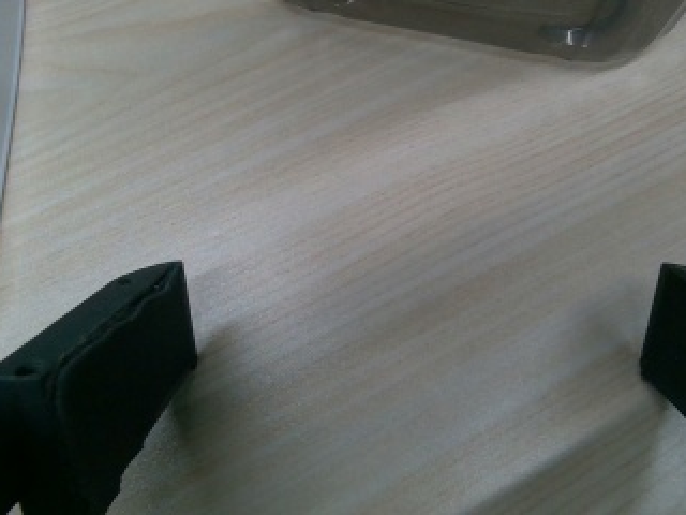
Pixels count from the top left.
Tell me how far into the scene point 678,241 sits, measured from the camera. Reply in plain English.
Estimated at 4.3 in.
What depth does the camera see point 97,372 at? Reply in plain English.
Point 97,372 sits about 2.5 in away.
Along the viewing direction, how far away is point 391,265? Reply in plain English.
I'd say 4.4 in.
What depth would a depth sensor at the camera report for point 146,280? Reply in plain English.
The depth is 3.1 in.
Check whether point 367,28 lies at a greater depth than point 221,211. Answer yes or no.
Yes
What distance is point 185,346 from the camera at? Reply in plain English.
The camera is 3.5 in from point 185,346.
